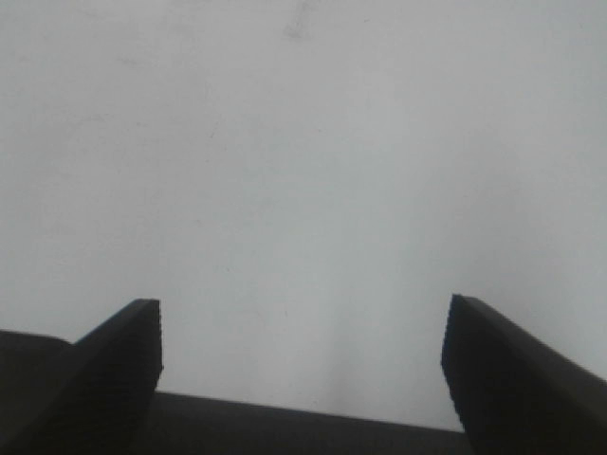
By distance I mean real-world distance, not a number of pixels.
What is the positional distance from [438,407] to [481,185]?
0.555 feet

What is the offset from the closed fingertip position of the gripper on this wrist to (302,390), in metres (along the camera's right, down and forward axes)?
(-0.001, 0.088, 0.194)

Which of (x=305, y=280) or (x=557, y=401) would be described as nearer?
(x=557, y=401)

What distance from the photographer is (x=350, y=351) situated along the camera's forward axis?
1.062ft

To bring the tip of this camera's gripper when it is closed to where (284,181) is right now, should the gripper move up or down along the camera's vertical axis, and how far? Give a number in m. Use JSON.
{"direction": "up", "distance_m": 0.053}

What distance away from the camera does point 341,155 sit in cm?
38.0

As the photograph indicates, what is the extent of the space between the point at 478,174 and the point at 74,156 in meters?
0.317

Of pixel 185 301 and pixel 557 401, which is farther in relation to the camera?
pixel 185 301

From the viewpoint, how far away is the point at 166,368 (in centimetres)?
31.7

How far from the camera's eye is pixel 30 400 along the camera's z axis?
73 mm

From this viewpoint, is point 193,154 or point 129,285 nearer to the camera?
point 129,285

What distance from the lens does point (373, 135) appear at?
38.8 cm

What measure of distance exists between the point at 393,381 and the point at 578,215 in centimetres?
19.5

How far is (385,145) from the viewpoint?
385 millimetres

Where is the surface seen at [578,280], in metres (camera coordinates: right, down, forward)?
(0.201, 0.052, 0.350)

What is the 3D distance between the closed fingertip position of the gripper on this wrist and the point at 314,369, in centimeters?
21.3

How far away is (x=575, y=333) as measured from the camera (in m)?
0.335

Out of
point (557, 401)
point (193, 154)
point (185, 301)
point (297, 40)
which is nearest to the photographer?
point (557, 401)

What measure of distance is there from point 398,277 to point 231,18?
0.270m

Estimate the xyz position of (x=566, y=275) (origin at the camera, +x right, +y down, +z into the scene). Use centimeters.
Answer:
(19.3, 4.8, 35.1)

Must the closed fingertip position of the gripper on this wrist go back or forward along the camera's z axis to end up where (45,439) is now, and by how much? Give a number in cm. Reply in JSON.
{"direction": "back", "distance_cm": 5.3}

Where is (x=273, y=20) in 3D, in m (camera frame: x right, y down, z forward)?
(-0.026, -0.170, 0.428)

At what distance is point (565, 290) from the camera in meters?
0.346

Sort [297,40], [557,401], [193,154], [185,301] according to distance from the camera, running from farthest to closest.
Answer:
[297,40] → [193,154] → [185,301] → [557,401]

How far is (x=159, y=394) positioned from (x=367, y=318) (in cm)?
14.7

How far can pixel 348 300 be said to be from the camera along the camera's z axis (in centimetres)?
33.7

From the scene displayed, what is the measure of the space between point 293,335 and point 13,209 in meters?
0.225
